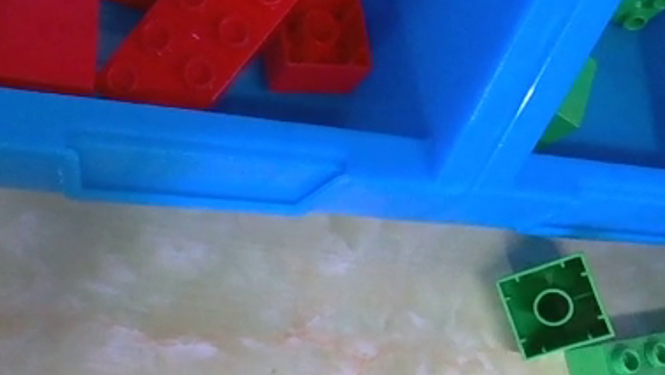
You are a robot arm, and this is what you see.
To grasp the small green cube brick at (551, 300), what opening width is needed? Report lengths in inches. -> 1.2 in
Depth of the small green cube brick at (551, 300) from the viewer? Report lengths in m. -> 0.250 m
